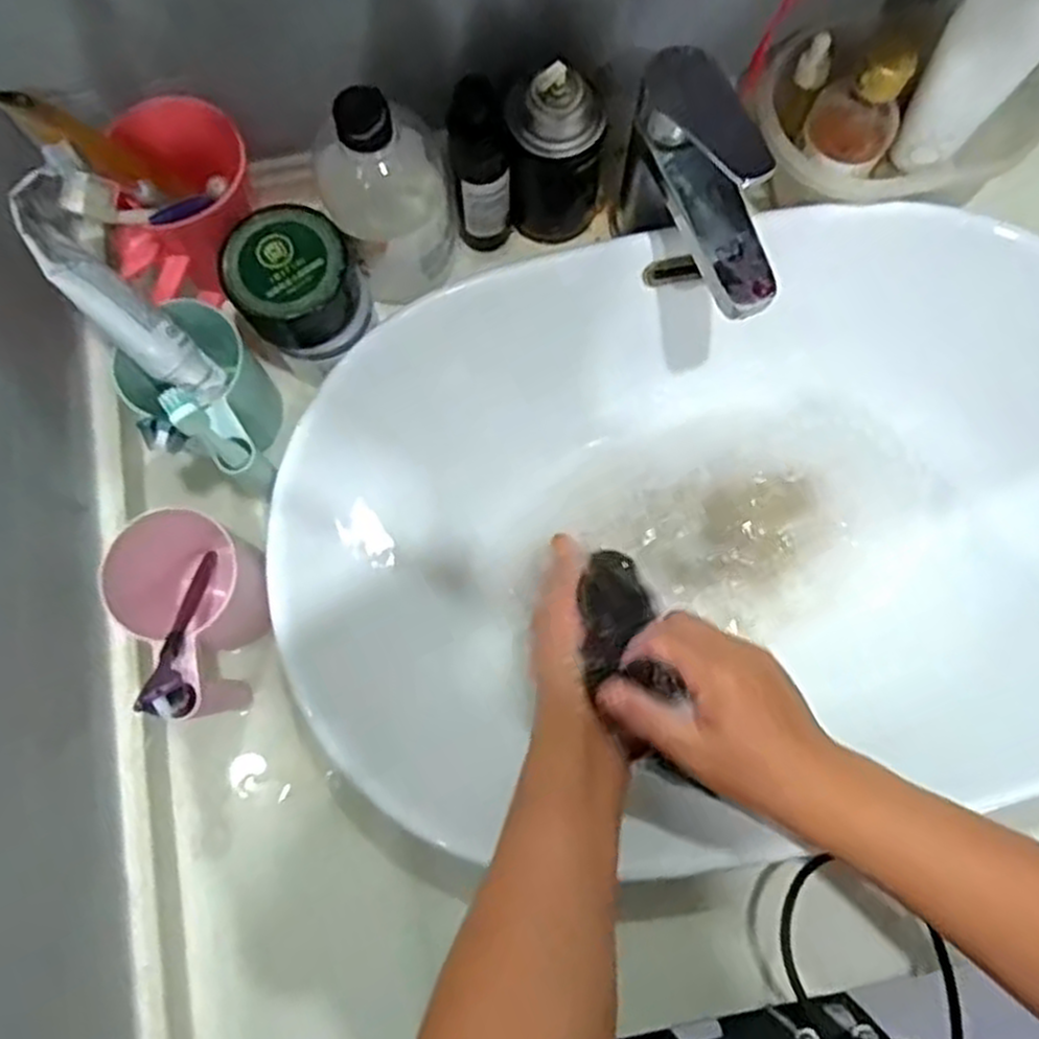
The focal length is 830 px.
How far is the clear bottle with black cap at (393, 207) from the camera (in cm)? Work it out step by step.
Opposite edges: (340, 92), (438, 288)
Actual size ≈ 13.8 cm
Size in pixels = √((438 - 340)² + (288 - 92)²) = 219 px
Distance = focal length · actual size / size in pixels = 830 · 13.8 / 219 = 52.3 cm
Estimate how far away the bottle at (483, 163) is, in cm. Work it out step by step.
Opposite edges: (466, 75), (494, 250)
Actual size ≈ 11.2 cm
Size in pixels = √((494 - 466)² + (250 - 75)²) = 177 px
Distance = focal length · actual size / size in pixels = 830 · 11.2 / 177 = 52.5 cm
